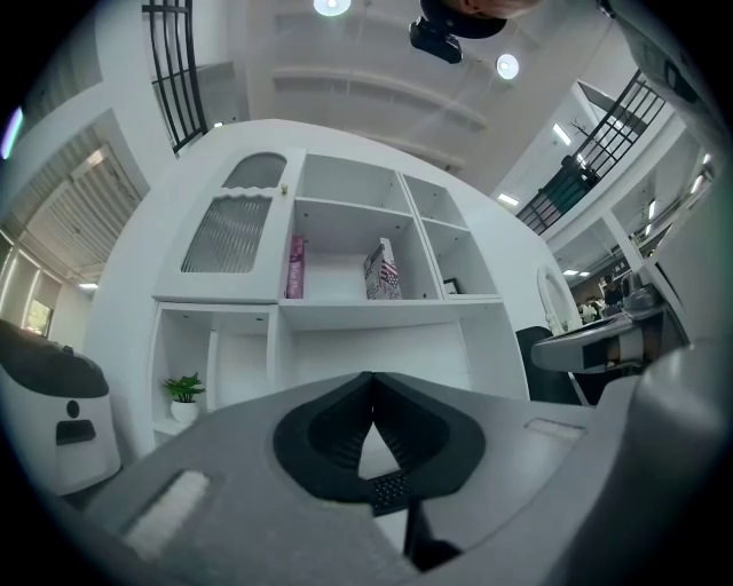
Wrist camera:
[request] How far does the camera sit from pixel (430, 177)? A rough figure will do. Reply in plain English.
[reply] Seen from the camera, pixel (430, 177) lies at a depth of 1322 millimetres.
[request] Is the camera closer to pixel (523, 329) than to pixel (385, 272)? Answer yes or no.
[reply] No.
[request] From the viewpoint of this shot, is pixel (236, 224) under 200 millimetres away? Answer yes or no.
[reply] No.
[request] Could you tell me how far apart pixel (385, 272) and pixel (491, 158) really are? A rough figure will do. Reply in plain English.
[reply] In the real scene, pixel (385, 272) and pixel (491, 158) are separated by 5505 millimetres, point to point.
